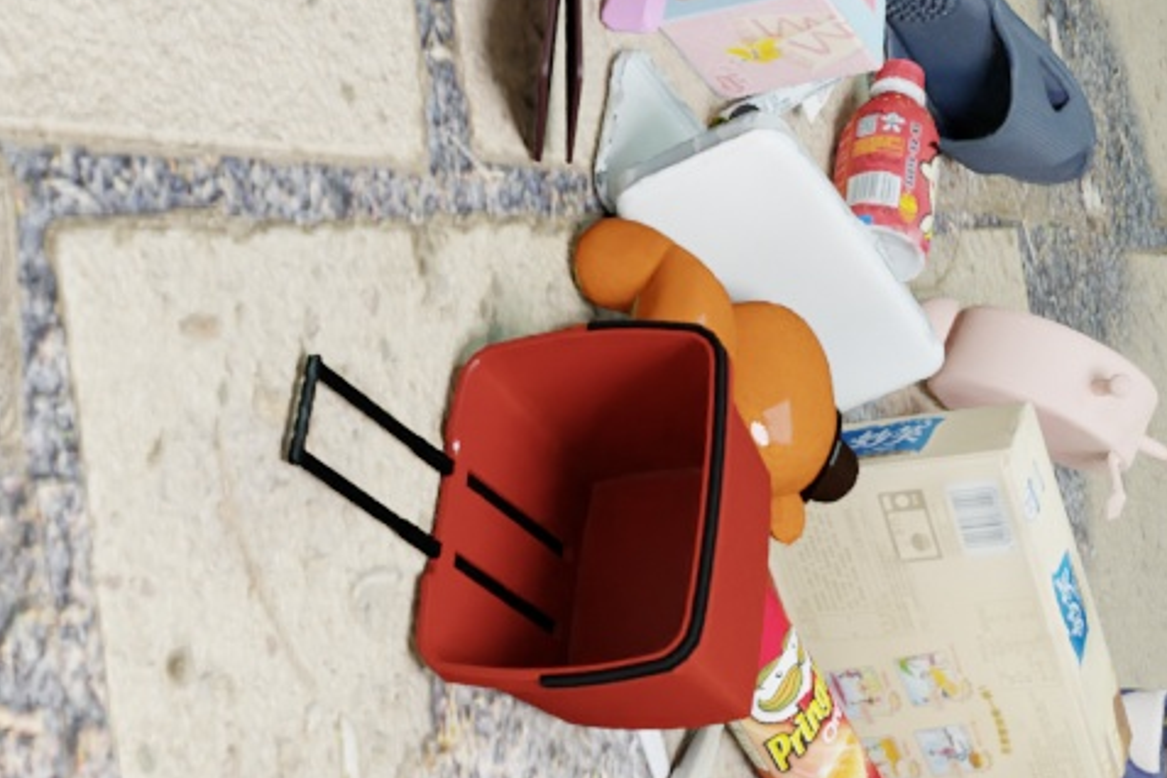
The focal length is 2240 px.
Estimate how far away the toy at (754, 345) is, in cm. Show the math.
Opposite edges: (616, 217), (840, 499)
Real span across the line of sight ≈ 16.4 cm
Span in pixels = √((840 - 616)² + (499 - 217)²) = 360 px
Depth = focal length · real span / span in pixels = 2240 · 16.4 / 360 = 102.0 cm
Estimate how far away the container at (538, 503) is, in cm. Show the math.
Opposite edges: (285, 458), (760, 461)
Real span across the line of sight ≈ 18.2 cm
Span in pixels = √((760 - 285)² + (461 - 458)²) = 475 px
Depth = focal length · real span / span in pixels = 2240 · 18.2 / 475 = 85.8 cm
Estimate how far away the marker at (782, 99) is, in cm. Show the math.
Opposite edges: (710, 118), (832, 92)
Real span across the line of sight ≈ 6.7 cm
Span in pixels = √((832 - 710)² + (118 - 92)²) = 125 px
Depth = focal length · real span / span in pixels = 2240 · 6.7 / 125 = 120.1 cm
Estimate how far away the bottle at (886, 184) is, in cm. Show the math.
Opposite edges: (913, 61), (897, 278)
Real span across the line of sight ≈ 12.6 cm
Span in pixels = √((913 - 897)² + (278 - 61)²) = 218 px
Depth = focal length · real span / span in pixels = 2240 · 12.6 / 218 = 129.5 cm
